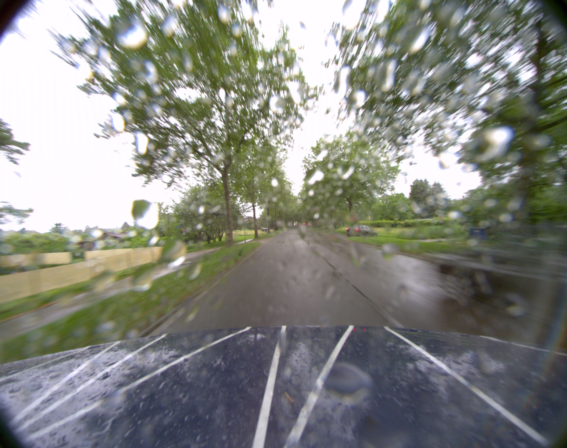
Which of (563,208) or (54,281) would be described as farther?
(563,208)

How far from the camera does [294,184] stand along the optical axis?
4239 cm

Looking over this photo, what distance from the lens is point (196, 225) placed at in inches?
1050

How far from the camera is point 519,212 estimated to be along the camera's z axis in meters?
8.07

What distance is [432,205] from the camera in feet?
208

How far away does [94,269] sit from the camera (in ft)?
36.4

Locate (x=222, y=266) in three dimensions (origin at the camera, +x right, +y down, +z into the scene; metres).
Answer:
(-2.51, 1.63, 8.06)

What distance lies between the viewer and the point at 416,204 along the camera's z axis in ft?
212

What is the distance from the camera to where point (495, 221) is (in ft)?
57.0

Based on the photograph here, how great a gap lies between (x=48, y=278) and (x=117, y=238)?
29.7m

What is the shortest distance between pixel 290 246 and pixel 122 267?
11442mm

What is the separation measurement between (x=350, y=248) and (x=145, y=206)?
62283 millimetres

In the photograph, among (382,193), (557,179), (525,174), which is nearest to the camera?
(525,174)

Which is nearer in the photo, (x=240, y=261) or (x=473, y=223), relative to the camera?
(x=240, y=261)

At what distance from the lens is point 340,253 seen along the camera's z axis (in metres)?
10.9

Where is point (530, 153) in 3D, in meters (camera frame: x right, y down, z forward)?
(9.86, -2.91, 7.98)

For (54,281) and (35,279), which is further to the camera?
(54,281)

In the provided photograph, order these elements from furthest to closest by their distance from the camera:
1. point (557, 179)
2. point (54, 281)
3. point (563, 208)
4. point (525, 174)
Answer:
1. point (557, 179)
2. point (563, 208)
3. point (54, 281)
4. point (525, 174)

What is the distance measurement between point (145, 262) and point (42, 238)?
30.8 meters

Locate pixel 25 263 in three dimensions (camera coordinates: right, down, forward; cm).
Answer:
(-2330, 338, 1793)

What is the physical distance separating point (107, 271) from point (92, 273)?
913 millimetres

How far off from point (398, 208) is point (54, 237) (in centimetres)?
6979

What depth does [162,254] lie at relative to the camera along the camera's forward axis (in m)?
17.2
